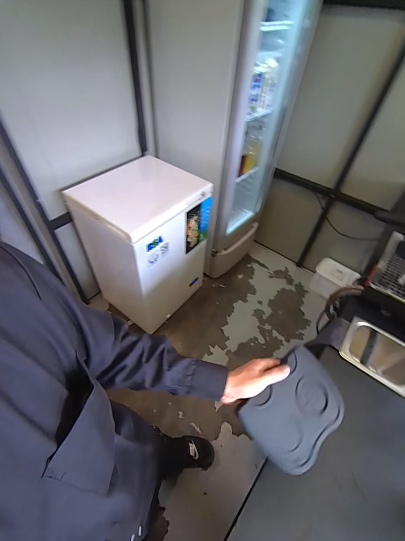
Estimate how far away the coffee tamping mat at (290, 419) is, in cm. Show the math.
Edge pixels: (328, 374), (261, 450)
Real size ≈ 19.4 cm
Size in pixels = √((328 − 261)² + (450 − 374)²) = 101 px
Focal length ≈ 250 px
Distance = focal length × real size / size in pixels = 250 × 19.4 / 101 = 48.0 cm
